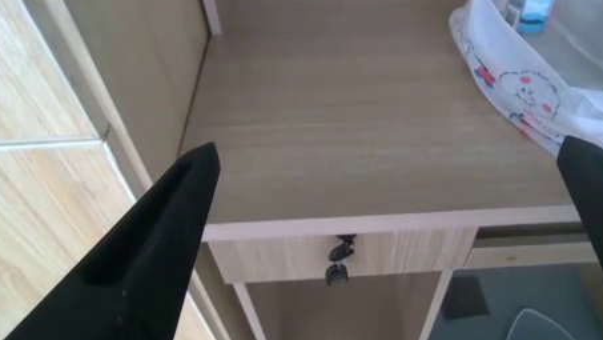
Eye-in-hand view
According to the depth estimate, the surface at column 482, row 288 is 42.2 in from the camera.
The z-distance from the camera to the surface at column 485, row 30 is 18.8 in.
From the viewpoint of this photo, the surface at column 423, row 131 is 19.0 in away.
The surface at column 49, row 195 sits 15.6 in from the camera.
